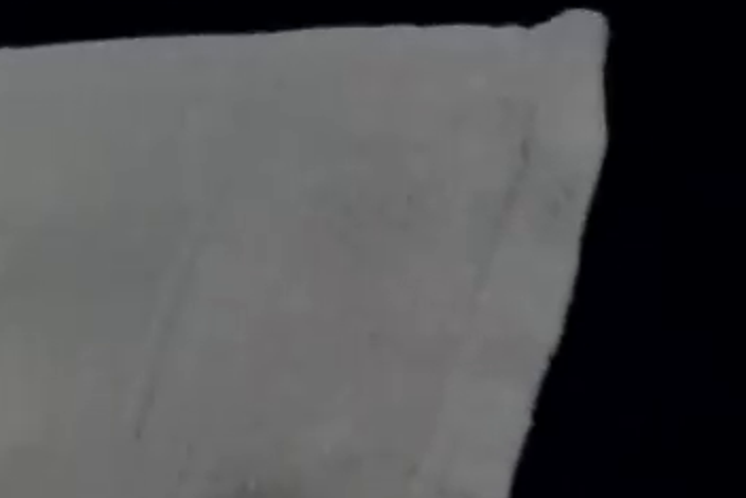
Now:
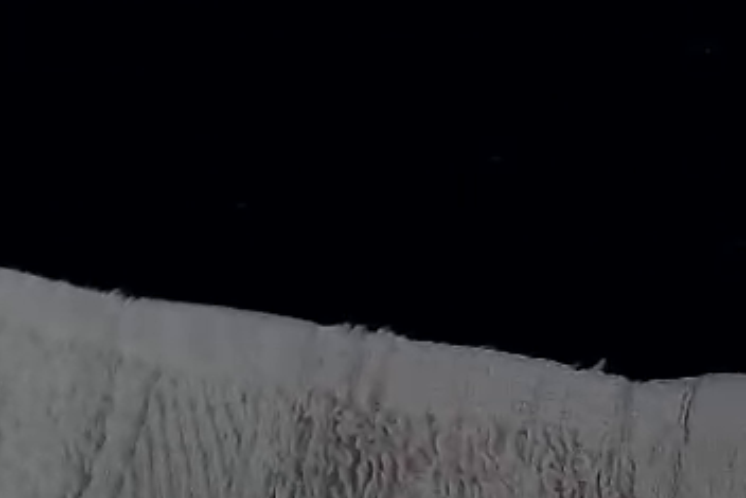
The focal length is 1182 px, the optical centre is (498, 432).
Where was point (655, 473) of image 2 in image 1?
[546, 69]
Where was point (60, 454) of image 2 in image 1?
[229, 114]
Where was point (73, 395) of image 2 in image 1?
[236, 86]
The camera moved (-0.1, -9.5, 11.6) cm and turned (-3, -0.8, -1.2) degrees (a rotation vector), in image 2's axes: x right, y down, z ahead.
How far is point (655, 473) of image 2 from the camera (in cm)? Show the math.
Same point in image 1: (546, 69)
Lens distortion: too large to triangulate
Depth ≈ 12.1 cm
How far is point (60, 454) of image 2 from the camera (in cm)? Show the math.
Same point in image 1: (229, 114)
Lens distortion: too large to triangulate
Depth ≈ 14.7 cm
